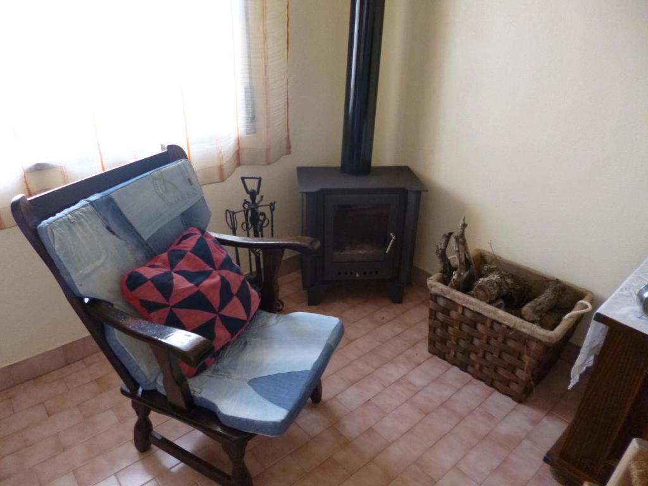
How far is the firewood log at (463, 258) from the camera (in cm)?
195.9
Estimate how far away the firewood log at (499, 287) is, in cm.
189.7
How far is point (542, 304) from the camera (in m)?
1.819
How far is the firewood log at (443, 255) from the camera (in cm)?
198.7
